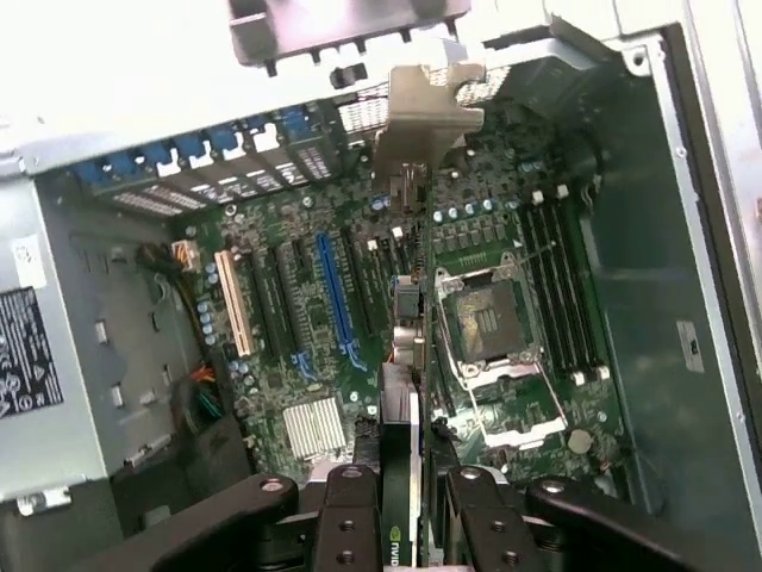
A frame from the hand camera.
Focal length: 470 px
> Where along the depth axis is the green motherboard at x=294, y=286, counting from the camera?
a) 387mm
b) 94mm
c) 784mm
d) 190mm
a) 387mm
